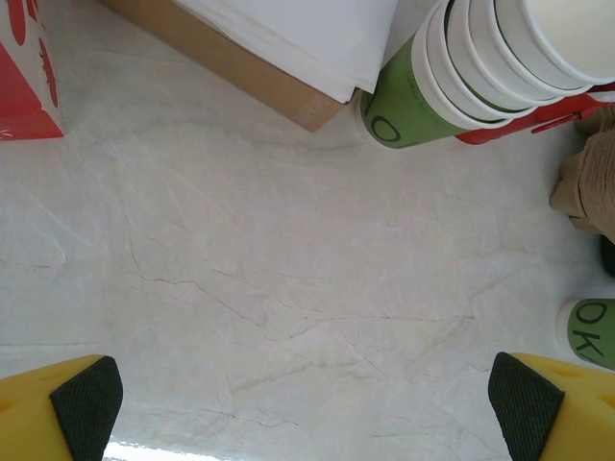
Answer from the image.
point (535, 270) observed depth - 0.40 m
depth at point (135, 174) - 0.26 m
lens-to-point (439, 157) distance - 0.36 m
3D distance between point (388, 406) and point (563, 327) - 0.22 m
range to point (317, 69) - 0.25 m
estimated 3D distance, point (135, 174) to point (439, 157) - 0.27 m
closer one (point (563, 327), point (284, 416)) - Point (284, 416)
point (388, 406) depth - 0.32 m
